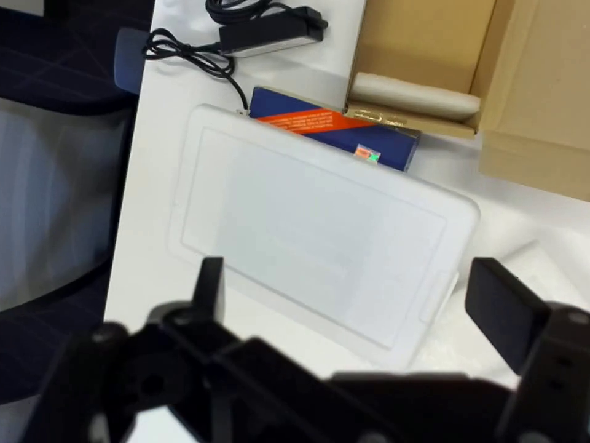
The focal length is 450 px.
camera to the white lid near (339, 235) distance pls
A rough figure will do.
19 in

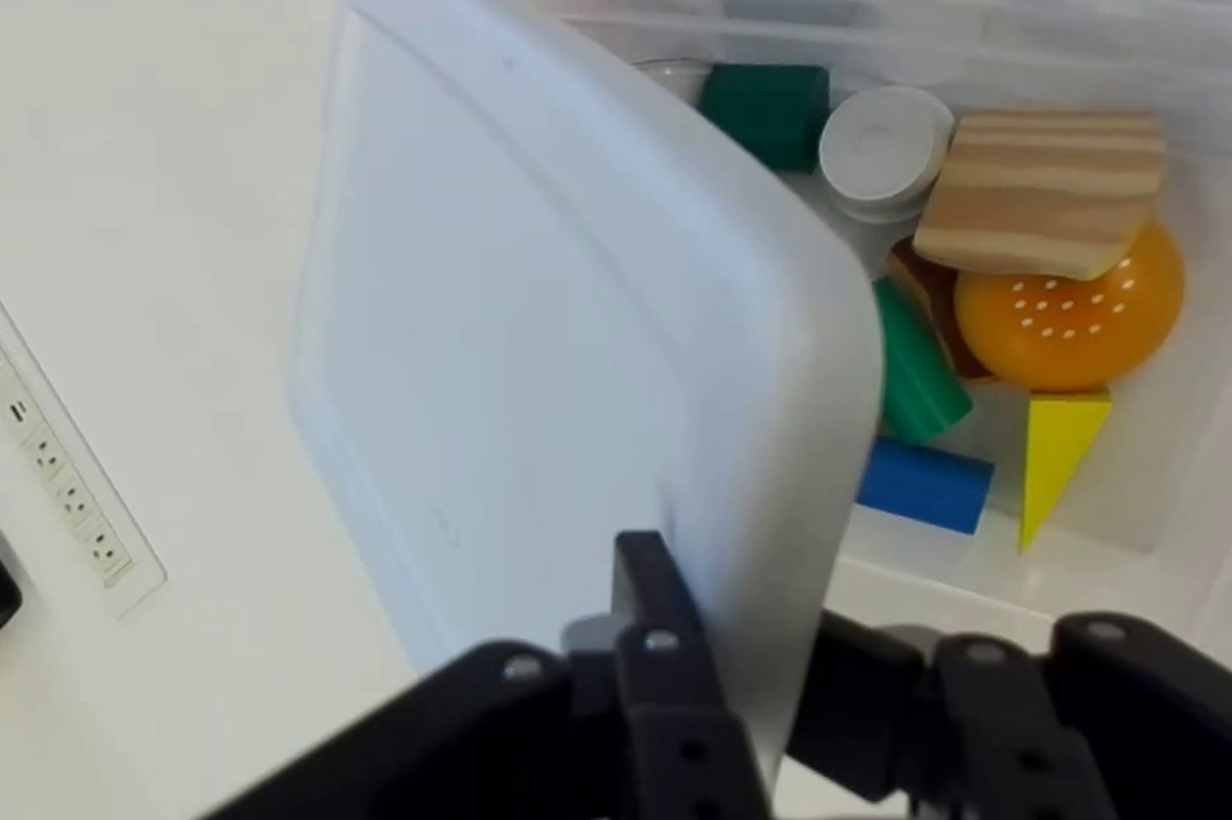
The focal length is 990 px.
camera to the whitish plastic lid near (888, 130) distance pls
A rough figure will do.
14 in

